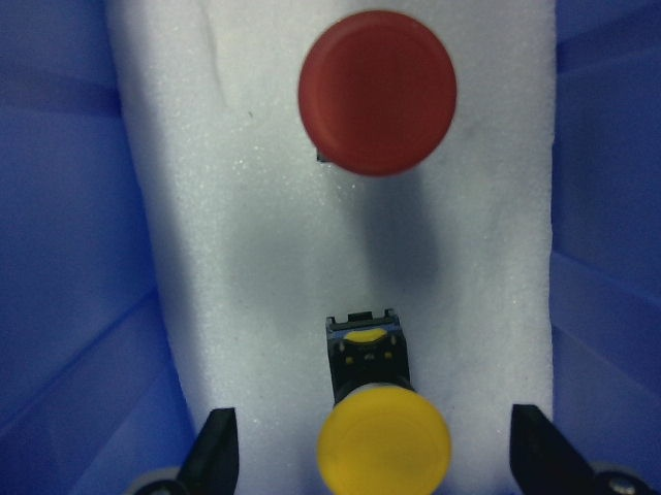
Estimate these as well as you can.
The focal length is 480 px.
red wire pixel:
not in this picture
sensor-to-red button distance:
11.4 cm
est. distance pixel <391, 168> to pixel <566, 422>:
15.7 cm
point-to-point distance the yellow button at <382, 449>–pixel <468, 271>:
9.5 cm
